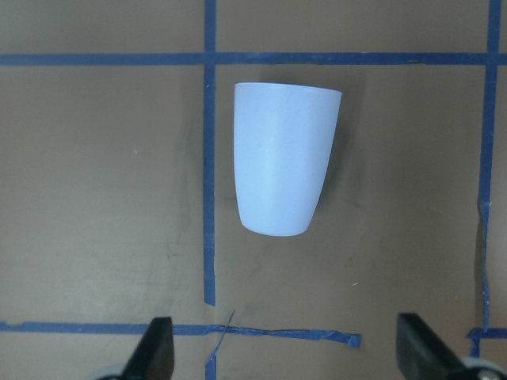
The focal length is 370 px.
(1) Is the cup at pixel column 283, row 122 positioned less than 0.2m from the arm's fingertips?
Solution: yes
